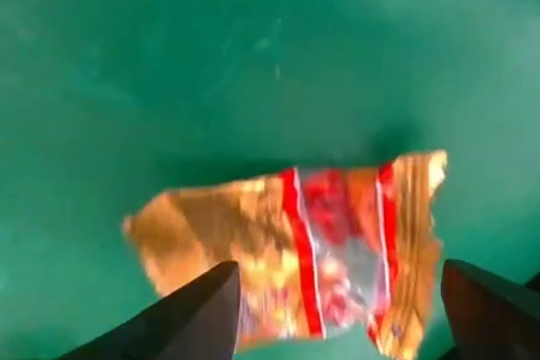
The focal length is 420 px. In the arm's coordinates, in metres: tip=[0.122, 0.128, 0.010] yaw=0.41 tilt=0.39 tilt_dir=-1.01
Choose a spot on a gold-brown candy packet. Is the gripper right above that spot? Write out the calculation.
Gold-brown candy packet: pixel (303, 269)
Where the gripper would land: (348, 275)
Error right in the image: about -0.012 m
Error up in the image: about 0.001 m
Image right, in the arm's axes = (cos(yaw), sin(yaw)) = (cos(0.41), sin(0.41)) = (0.917, 0.399)
Image up, in the arm's axes = (-sin(yaw), cos(yaw)) = (-0.399, 0.917)
Move = error right * image right + error up * image up = -0.012 * (0.917, 0.399) + 0.001 * (-0.399, 0.917) = (-0.011, -0.004) m
New position = tip + move = (0.122, 0.128) + (-0.011, -0.004) = (0.111, 0.124) m
Distance to move = sqrt((-0.011)^2 + (-0.004)^2) = 0.012 m
Lined up (within 0.02 m)? 0.012 < 0.02, so yes
